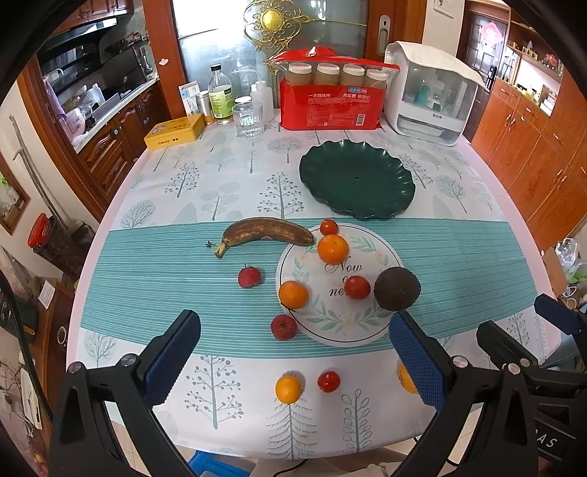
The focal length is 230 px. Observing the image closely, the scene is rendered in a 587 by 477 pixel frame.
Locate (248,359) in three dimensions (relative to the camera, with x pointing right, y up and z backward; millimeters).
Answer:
(-58, -146, -270)

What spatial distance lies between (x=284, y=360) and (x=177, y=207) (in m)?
0.356

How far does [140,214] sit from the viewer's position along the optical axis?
16.37 inches

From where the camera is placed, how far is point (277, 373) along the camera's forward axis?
0.260 metres

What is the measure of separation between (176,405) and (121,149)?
1.707 m

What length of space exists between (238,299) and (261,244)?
9.8 centimetres

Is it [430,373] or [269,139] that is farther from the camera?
[269,139]

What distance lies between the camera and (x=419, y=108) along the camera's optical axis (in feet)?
1.506

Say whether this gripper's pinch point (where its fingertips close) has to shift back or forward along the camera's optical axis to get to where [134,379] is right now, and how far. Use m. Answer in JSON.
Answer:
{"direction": "back", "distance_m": 0.074}

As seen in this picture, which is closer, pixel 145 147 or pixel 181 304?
pixel 181 304

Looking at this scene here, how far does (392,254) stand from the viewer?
0.350 meters

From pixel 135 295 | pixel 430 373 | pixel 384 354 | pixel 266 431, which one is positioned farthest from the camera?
pixel 135 295

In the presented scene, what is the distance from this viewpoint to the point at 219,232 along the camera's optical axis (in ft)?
1.249

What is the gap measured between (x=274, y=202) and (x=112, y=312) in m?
0.370

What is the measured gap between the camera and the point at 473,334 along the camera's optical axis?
0.264 m

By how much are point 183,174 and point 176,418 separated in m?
0.502

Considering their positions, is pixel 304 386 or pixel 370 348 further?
pixel 370 348

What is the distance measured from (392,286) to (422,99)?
0.606m

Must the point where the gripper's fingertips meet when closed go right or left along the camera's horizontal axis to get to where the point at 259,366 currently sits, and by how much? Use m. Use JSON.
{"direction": "left", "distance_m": 0.042}

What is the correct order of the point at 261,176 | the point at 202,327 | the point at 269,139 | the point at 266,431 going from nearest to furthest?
the point at 266,431 → the point at 202,327 → the point at 261,176 → the point at 269,139

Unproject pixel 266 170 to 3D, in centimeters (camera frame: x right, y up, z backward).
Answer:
(-5.6, 17.1, -46.8)

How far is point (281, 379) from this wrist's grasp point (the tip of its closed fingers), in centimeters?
16.1

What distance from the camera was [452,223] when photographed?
38.5 cm

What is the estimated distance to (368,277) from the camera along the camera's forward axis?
12.98 inches

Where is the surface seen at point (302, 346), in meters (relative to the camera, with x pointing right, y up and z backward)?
(0.014, -0.130, -0.279)

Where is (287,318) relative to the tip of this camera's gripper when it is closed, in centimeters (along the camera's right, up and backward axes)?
(-0.6, -5.3, -14.5)

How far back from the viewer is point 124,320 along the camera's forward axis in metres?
0.290
